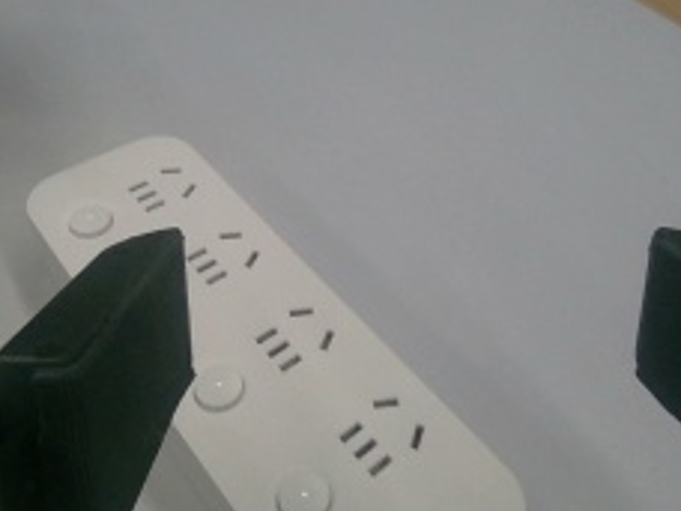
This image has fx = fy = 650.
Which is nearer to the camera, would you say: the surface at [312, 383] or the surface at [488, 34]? surface at [312, 383]
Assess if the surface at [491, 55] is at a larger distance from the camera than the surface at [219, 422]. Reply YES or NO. YES
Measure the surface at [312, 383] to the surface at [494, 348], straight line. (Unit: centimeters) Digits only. 8.5
